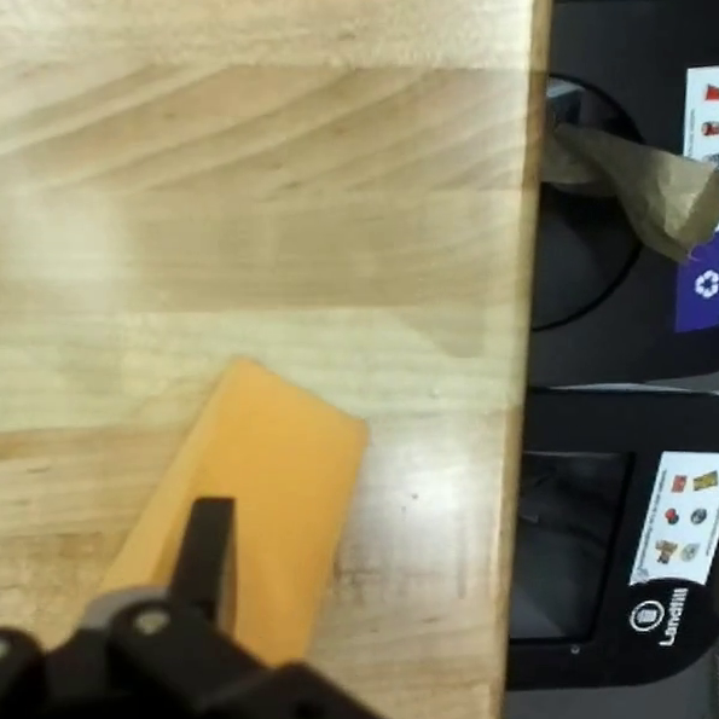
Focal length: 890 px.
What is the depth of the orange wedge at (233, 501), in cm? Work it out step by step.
True size ≈ 4.2 cm
Opposite edges: (164, 473), (338, 545)
Size in pixels = √((338 - 164)² + (545 - 473)²) = 188 px
Depth = focal length · true size / size in pixels = 890 · 4.2 / 188 = 19.9 cm
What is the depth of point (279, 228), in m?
0.206
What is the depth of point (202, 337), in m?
0.210
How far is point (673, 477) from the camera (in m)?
0.790
